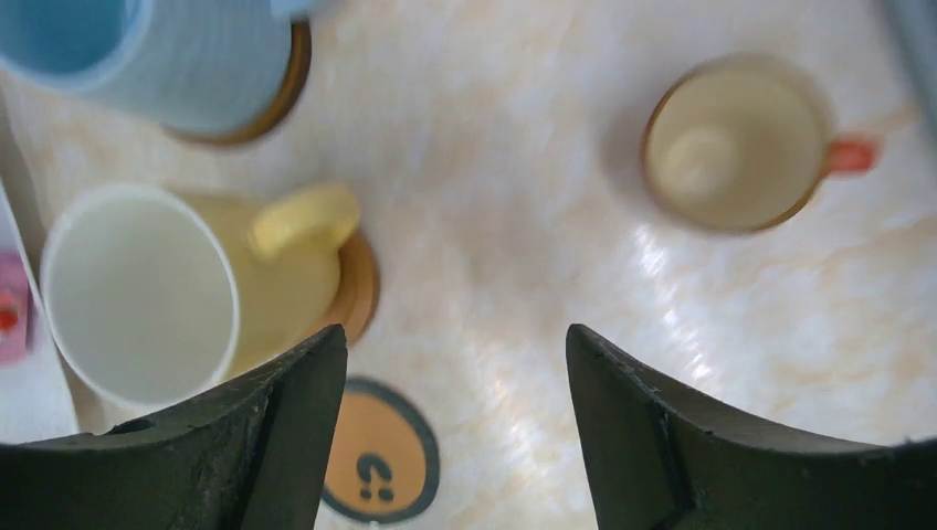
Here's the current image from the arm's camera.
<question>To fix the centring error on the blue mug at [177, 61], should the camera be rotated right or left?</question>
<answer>left</answer>
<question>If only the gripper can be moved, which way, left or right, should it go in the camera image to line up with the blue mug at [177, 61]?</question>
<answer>left</answer>
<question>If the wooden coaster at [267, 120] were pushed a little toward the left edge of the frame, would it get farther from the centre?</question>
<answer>yes</answer>
